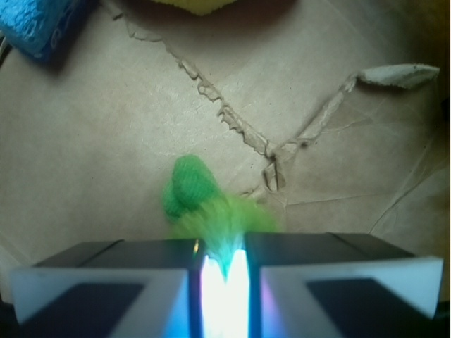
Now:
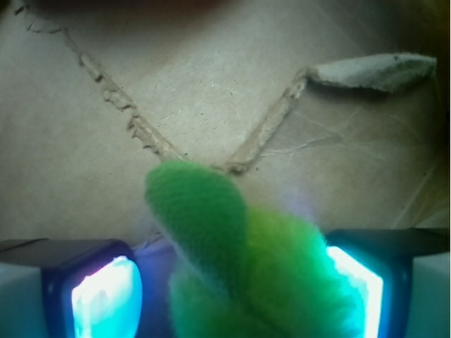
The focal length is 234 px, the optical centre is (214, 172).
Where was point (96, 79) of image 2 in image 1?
[193, 78]
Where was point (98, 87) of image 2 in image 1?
[194, 84]
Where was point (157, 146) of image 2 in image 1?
[242, 127]
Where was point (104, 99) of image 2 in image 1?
[200, 93]
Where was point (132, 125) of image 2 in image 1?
[222, 112]
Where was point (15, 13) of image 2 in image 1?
[113, 19]
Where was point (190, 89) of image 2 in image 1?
[261, 85]
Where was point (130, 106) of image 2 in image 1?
[219, 98]
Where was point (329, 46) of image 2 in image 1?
[358, 52]
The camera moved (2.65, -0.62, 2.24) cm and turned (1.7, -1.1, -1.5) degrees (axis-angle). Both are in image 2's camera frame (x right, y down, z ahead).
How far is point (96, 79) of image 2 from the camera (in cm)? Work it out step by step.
In image 1: (193, 78)
Lens distortion: small
With the camera's turn undone = (193, 78) rotated by (-1.7, 1.1, 1.5) degrees = (200, 86)
Parallax in x = 200 - 96 = 104 px
Pixels from centre = 200 - 214 = -14 px
Depth = (focal length * move right - pixels from centre * move ahead) / parallax = (234 * 2.65 - (-14) * 2.24) / 104 = (620.1 - (-31.36)) / 104 = 651.46 / 104 = 6.3 cm
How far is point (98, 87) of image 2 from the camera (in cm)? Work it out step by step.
In image 1: (194, 84)
Lens distortion: small
With the camera's turn undone = (194, 84) rotated by (-1.7, 1.1, 1.5) degrees = (201, 92)
Parallax in x = 201 - 98 = 103 px
Pixels from centre = 201 - 214 = -13 px
Depth = (focal length * move right - pixels from centre * move ahead) / parallax = (234 * 2.65 - (-13) * 2.24) / 103 = (620.1 - (-29.12)) / 103 = 649.22 / 103 = 6.3 cm
